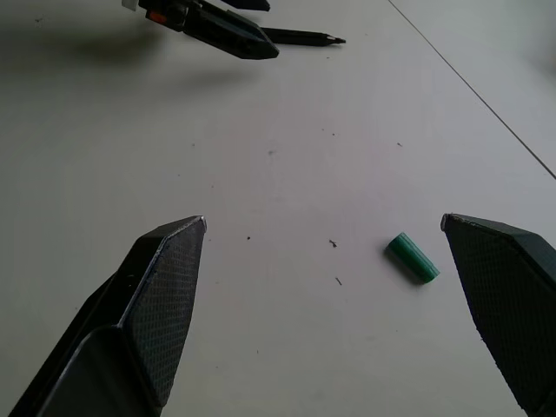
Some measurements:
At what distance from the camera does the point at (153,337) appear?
about 0.066 m
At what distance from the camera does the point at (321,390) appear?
about 0.155 m
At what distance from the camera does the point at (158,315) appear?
about 0.068 m
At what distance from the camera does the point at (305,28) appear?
about 0.319 m
